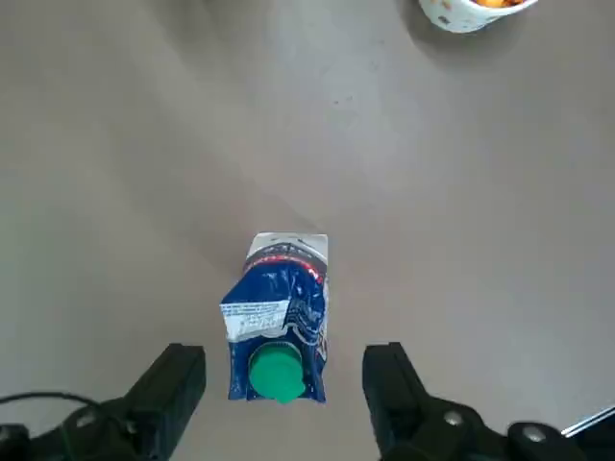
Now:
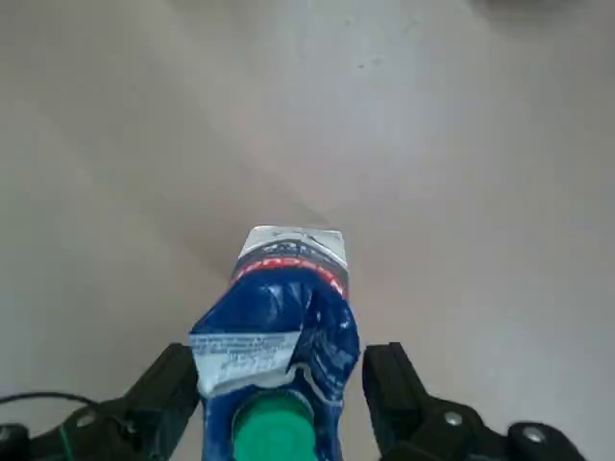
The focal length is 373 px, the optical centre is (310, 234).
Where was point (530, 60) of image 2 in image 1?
[473, 91]
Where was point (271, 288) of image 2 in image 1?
[269, 274]
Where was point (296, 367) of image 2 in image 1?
[288, 325]
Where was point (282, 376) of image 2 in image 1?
[279, 330]
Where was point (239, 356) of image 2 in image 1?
[251, 317]
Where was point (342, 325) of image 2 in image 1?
[314, 295]
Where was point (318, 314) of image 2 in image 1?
[299, 289]
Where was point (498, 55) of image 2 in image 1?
[446, 88]
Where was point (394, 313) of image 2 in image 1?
[374, 299]
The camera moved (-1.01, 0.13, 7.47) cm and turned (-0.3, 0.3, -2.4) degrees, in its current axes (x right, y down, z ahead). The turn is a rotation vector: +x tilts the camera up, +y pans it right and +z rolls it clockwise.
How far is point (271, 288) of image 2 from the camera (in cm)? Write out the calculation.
Same point in image 1: (269, 274)
Lens distortion: small
With the camera's turn undone = (269, 274) rotated by (0.3, -0.3, 2.4) degrees = (265, 270)
Disparity in y = 270 - 288 = -18 px
Pixels from centre = 270 - 234 = 36 px
Depth = (focal length × move down - pixels from centre × move ahead) / disparity = (373 × 0.13 - 36 × 7.47) / (-18) = (48.49 - 268.92) / (-18) = -220.43 / (-18) = 12.2 cm
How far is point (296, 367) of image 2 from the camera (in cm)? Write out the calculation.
Same point in image 1: (288, 325)
Lens distortion: small
With the camera's turn undone = (288, 325) rotated by (0.3, -0.3, 2.4) degrees = (282, 322)
Disparity in y = 322 - 367 = -45 px
Pixels from centre = 322 - 234 = 88 px
Depth = (focal length × move down - pixels from centre × move ahead) / disparity = (373 × 0.13 - 88 × 7.47) / (-45) = (48.49 - 657.36) / (-45) = -608.87 / (-45) = 13.5 cm
